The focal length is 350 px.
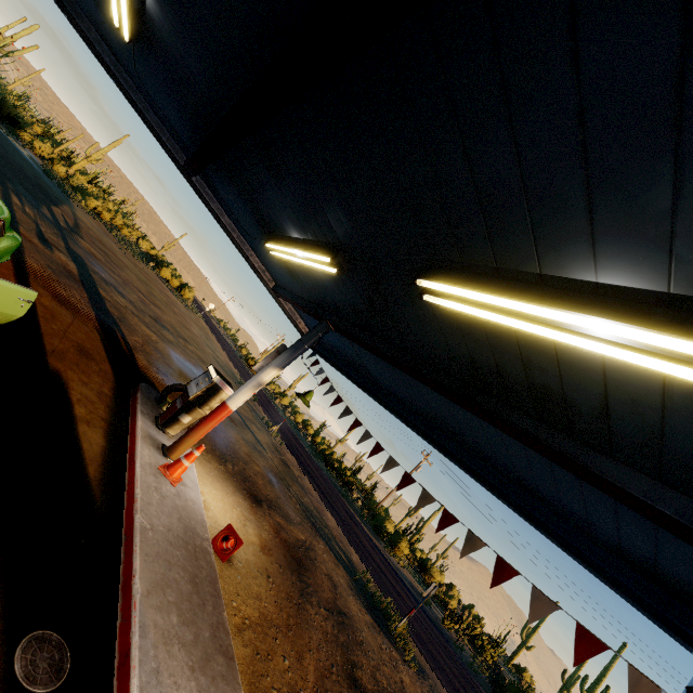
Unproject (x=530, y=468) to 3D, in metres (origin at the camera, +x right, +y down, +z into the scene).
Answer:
(2.36, 1.57, 4.46)

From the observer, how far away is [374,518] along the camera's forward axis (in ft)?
92.4

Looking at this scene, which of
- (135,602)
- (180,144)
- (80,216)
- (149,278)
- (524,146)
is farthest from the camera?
(149,278)

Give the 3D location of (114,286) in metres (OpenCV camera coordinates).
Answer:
(-9.60, -2.48, 14.32)

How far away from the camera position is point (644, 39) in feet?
3.83

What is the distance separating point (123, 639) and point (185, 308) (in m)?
40.1

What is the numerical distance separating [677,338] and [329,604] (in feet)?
29.1

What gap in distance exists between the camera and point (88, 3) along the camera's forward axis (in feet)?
19.6

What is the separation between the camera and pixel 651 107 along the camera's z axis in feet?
4.16

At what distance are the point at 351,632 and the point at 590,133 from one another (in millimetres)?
9586

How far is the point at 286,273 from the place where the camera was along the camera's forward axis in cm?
807

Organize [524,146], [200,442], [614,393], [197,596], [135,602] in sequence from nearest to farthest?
1. [524,146]
2. [614,393]
3. [135,602]
4. [197,596]
5. [200,442]

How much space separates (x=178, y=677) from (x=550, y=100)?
5.07 meters

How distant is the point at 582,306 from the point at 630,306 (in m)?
0.22

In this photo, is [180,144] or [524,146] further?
[180,144]

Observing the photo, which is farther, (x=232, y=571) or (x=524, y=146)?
(x=232, y=571)

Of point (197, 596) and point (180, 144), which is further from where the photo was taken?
point (180, 144)

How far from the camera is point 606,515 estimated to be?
3.69m

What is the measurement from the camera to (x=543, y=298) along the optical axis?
2.15m

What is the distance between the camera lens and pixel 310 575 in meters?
8.28

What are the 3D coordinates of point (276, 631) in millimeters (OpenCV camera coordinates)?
(-1094, 4471, 5430)

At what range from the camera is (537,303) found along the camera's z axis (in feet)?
7.26

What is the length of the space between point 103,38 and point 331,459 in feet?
115
